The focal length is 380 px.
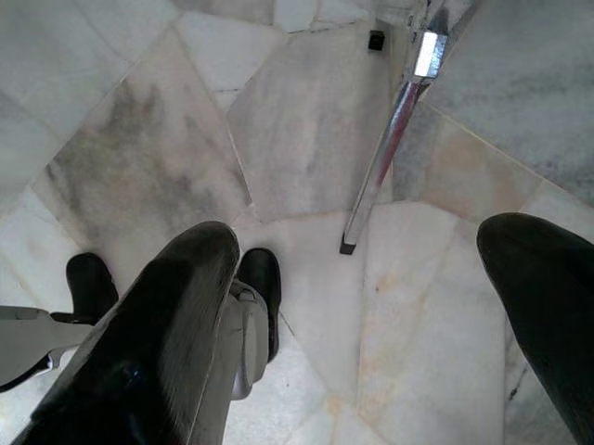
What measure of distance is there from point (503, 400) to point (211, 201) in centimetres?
62.3

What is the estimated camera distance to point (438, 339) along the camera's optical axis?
2.126ft

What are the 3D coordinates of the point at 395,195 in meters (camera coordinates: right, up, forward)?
(0.166, 0.038, 0.633)

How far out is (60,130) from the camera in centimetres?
63.5

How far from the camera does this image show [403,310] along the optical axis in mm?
645

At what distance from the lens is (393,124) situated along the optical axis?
1.594 feet

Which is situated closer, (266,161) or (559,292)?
(559,292)

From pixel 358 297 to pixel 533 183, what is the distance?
0.355 m

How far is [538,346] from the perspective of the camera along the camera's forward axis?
7.8 centimetres

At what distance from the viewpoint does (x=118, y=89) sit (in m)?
0.629

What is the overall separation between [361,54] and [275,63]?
0.144m

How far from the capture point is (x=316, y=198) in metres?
0.635

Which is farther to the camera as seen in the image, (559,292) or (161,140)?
(161,140)

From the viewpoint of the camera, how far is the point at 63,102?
24.89 inches

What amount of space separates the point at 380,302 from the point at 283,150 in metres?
0.310

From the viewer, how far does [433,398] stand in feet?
2.154

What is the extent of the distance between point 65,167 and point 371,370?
0.639m

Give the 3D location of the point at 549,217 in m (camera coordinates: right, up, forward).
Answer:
(0.433, 0.000, 0.636)

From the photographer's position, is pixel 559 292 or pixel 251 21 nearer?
pixel 559 292

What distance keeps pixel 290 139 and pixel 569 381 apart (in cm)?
58.5

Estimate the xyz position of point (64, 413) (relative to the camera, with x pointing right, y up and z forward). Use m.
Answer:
(-0.059, -0.050, 0.094)
